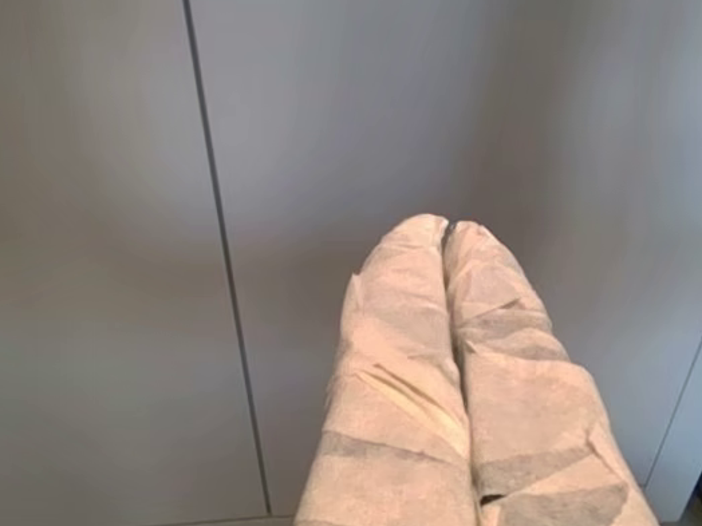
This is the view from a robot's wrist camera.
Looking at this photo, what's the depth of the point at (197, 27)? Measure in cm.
Roughly 59.0cm.
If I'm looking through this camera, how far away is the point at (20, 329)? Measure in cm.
The depth is 74.9cm.
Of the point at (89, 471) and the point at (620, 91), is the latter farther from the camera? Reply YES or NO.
NO.
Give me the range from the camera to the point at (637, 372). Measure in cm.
About 90.0cm from the camera.
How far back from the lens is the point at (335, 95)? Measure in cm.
Depth: 63.8cm.
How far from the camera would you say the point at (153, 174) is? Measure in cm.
I'd say 66.3cm.
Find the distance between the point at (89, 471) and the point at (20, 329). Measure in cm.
Estimated: 21.5cm.
